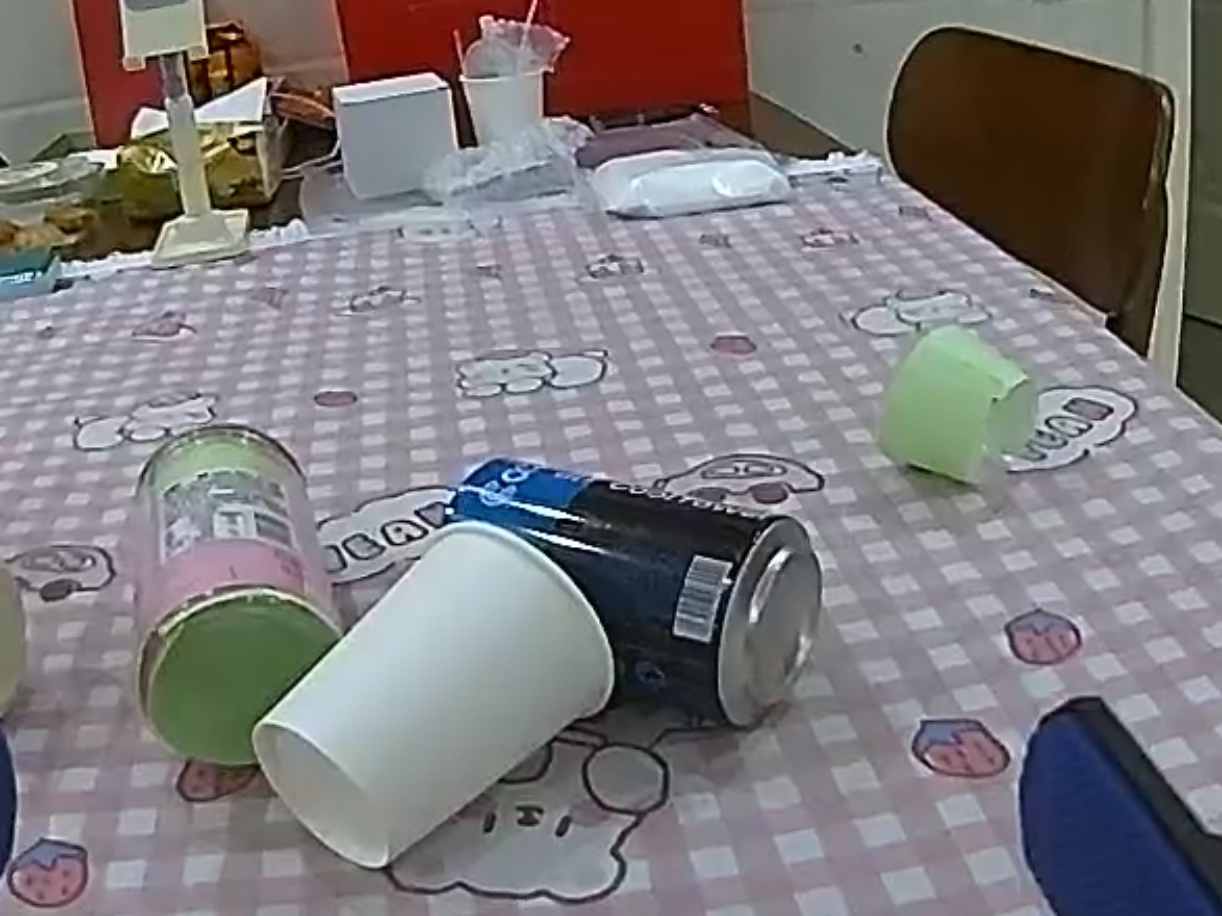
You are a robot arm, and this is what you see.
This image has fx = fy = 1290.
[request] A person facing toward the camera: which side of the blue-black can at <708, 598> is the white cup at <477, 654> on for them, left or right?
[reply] Right.
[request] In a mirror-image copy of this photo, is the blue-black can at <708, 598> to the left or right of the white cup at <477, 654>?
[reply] Left.
